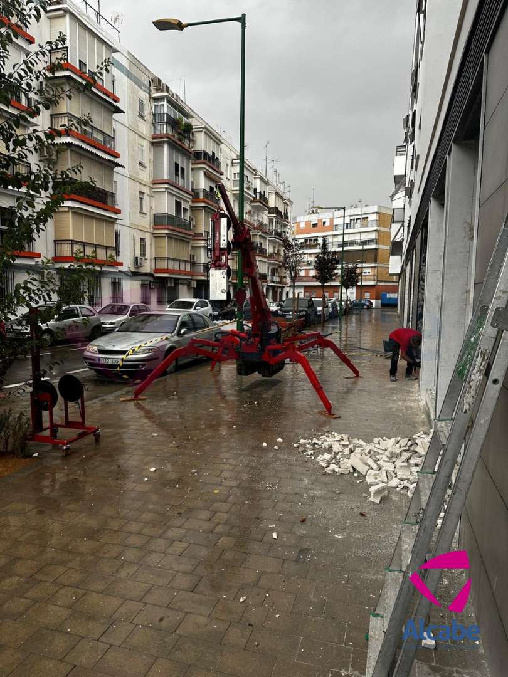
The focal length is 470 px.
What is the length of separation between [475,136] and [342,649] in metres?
4.72

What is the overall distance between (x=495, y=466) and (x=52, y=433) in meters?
5.00

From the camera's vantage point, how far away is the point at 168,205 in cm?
3659

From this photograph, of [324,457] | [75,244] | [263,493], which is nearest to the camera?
[263,493]

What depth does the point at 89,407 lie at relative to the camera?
817cm

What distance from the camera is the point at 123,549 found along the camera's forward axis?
3.64 meters

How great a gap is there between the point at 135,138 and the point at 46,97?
3127 centimetres

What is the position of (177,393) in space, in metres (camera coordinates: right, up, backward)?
(-1.52, -1.09, -9.21)

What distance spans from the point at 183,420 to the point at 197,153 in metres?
39.9

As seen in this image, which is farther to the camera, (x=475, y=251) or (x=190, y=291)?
(x=190, y=291)

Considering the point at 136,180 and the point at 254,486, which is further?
the point at 136,180

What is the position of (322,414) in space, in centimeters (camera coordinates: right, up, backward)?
(111, -124, -755)

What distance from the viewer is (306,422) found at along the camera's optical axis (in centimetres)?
713

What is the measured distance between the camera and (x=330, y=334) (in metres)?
20.7

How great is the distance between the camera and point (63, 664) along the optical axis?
2535 mm

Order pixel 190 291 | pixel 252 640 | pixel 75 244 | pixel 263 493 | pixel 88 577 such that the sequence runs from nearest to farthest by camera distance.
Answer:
pixel 252 640 < pixel 88 577 < pixel 263 493 < pixel 75 244 < pixel 190 291

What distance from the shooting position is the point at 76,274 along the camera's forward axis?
5398 mm

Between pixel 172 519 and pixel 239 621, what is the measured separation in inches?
56.5

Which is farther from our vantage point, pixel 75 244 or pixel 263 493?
pixel 75 244

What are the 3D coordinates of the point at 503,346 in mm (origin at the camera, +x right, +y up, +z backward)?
(899, -28, -1678)

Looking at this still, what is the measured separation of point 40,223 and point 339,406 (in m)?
5.44

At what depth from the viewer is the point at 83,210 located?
90.0 feet

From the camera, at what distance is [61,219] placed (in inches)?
1050
